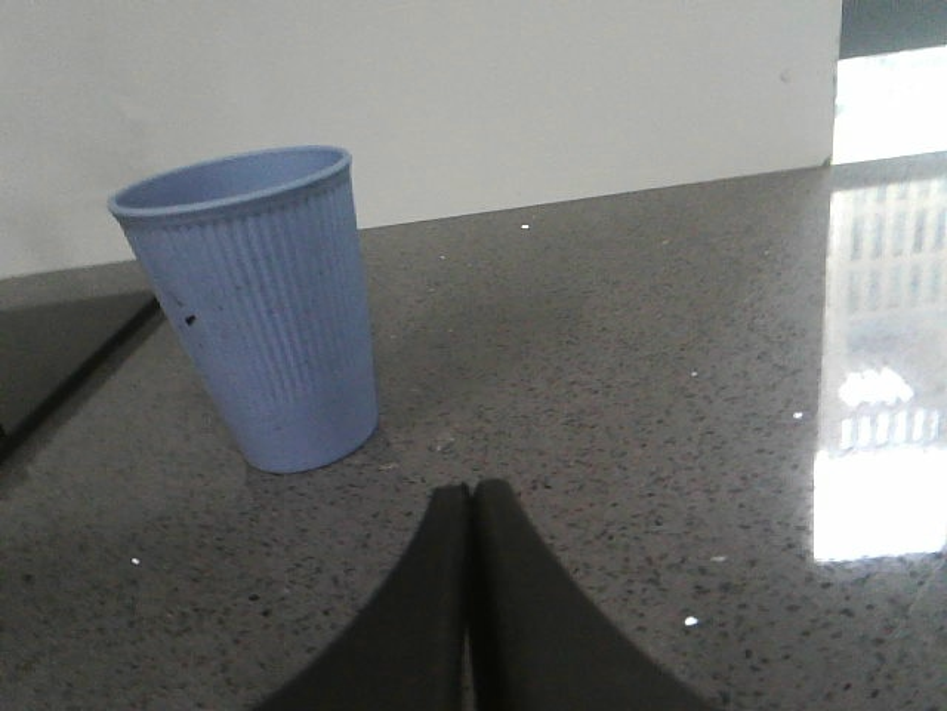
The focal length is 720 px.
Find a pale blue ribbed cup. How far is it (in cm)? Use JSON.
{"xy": [244, 240], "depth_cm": 22.8}
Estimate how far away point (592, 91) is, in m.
0.518
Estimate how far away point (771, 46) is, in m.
0.494
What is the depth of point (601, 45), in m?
0.504
